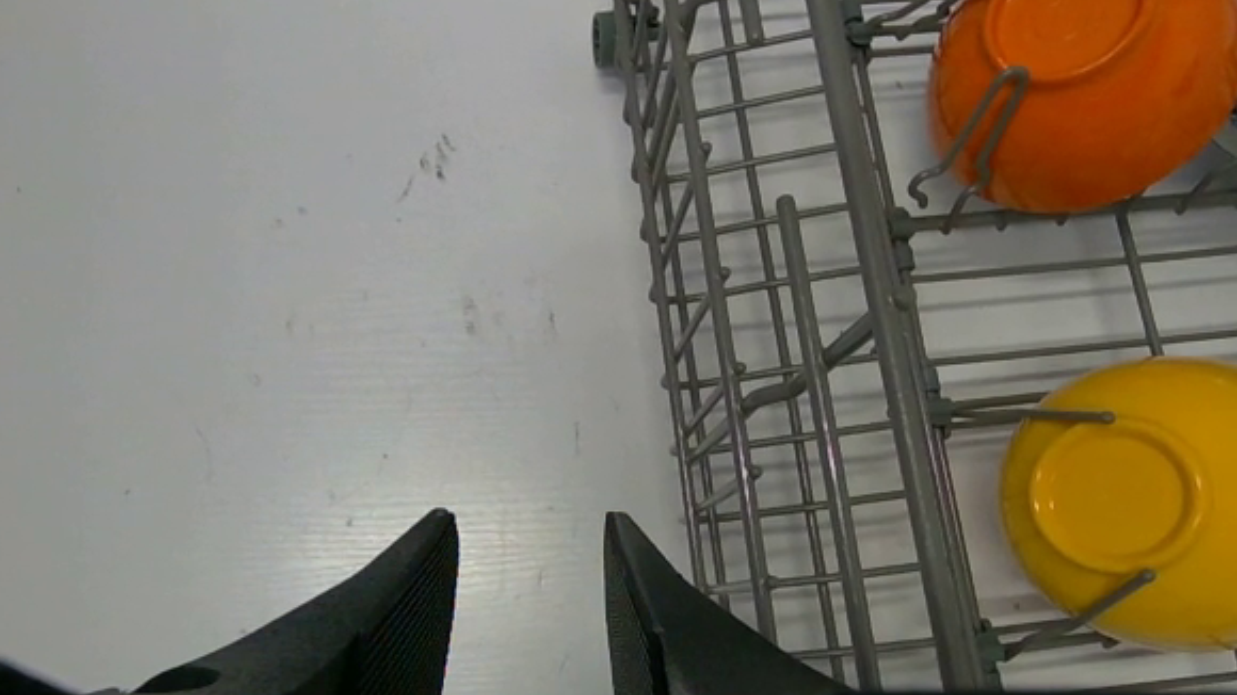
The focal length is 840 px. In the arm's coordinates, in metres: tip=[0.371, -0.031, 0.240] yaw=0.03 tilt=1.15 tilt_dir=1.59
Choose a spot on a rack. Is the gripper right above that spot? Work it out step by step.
Rack: pixel (864, 329)
Spot straight below the gripper: (534, 606)
Error right in the image ~ 0.066 m
Error up in the image ~ 0.041 m
Image right, in the arm's axes = (cos(yaw), sin(yaw)) = (cos(0.03), sin(0.03)) = (1.000, 0.030)
Image up, in the arm's axes = (-sin(yaw), cos(yaw)) = (-0.030, 1.000)
Move = error right * image right + error up * image up = 0.066 * (1.000, 0.030) + 0.041 * (-0.030, 1.000) = (0.065, 0.043) m
Target = tip + move = (0.371, -0.031) + (0.065, 0.043) = (0.436, 0.012) m
Distance to move = sqrt(0.065**2 + 0.043**2) = 0.078 m
Lined up (within 0.02 m)? 0.078 >= 0.02, so no
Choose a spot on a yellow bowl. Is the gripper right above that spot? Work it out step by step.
Yellow bowl: pixel (1105, 504)
Spot straight below the gripper: (534, 606)
Error right in the image ~ 0.194 m
Error up in the image ~ 0.029 m
Image right, in the arm's axes = (cos(yaw), sin(yaw)) = (cos(0.03), sin(0.03)) = (1.000, 0.030)
Image up, in the arm's axes = (-sin(yaw), cos(yaw)) = (-0.030, 1.000)
Move = error right * image right + error up * image up = 0.194 * (1.000, 0.030) + 0.029 * (-0.030, 1.000) = (0.193, 0.035) m
Target = tip + move = (0.371, -0.031) + (0.193, 0.035) = (0.564, 0.004) m
Distance to move = sqrt(0.193**2 + 0.035**2) = 0.196 m
Lined up (within 0.02 m)? 0.196 >= 0.02, so no
